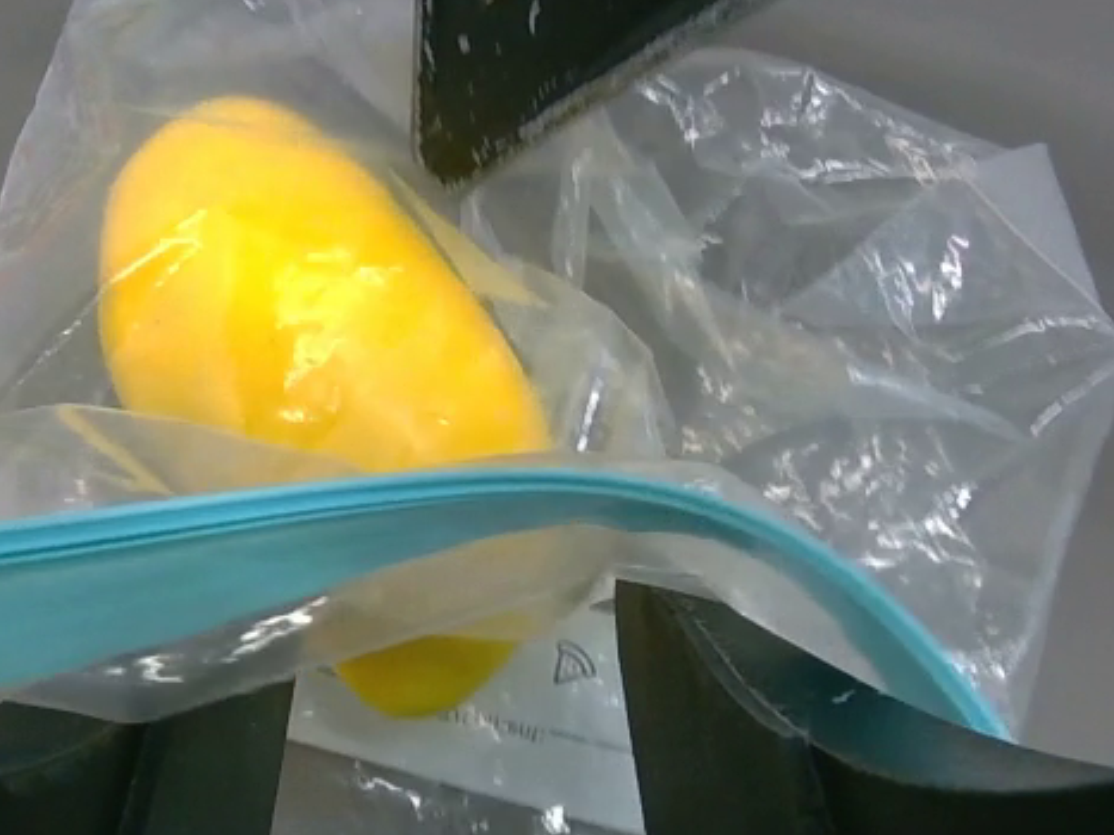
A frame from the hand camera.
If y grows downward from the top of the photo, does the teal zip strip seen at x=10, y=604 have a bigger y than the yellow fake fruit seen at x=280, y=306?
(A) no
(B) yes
(B)
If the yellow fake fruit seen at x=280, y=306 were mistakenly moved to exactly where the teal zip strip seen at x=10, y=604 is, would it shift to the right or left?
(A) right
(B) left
(B)
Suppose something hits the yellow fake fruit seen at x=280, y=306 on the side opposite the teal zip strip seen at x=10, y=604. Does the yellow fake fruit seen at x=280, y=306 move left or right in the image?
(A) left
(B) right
(A)
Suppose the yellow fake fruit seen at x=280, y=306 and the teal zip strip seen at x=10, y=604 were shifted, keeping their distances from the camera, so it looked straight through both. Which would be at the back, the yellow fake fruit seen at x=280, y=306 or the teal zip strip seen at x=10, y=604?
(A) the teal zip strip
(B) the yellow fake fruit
(B)
